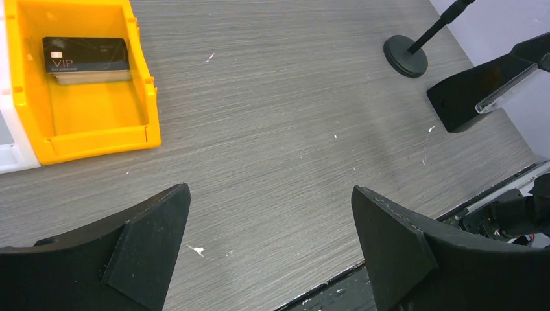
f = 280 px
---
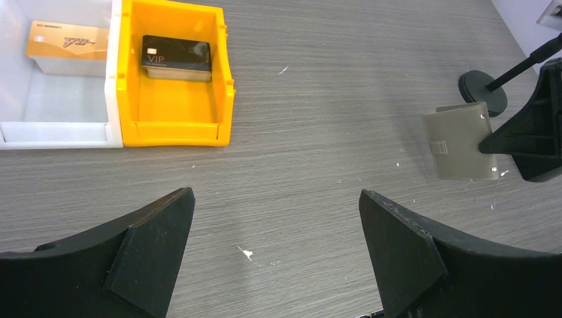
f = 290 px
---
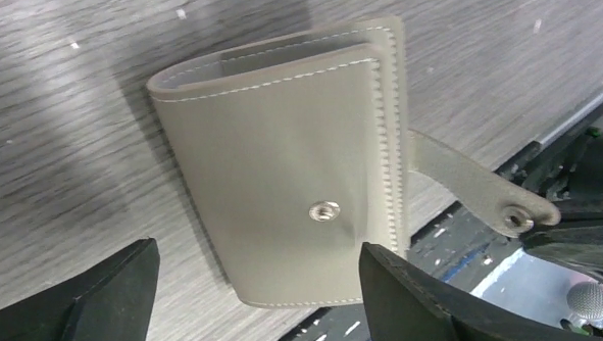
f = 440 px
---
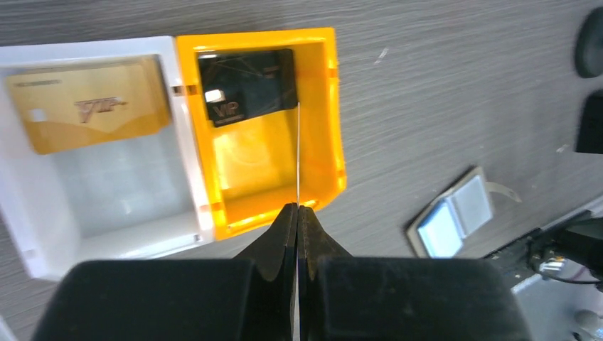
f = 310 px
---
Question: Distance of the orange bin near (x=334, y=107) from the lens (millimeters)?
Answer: 261

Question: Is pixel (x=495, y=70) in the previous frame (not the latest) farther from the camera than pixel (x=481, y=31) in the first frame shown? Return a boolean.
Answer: false

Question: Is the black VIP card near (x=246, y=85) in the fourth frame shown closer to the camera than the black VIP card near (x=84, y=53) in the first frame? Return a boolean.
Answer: true

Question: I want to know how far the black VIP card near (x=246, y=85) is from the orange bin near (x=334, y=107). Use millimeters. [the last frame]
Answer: 81

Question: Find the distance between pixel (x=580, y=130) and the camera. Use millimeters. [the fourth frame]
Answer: 564

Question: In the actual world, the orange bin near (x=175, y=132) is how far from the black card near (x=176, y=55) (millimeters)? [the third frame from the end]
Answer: 126

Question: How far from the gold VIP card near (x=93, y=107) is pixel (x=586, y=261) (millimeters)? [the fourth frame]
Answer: 809

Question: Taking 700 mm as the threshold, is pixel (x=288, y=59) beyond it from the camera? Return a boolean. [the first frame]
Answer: false

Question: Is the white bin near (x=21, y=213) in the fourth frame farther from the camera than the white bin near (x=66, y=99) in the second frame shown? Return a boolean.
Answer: false

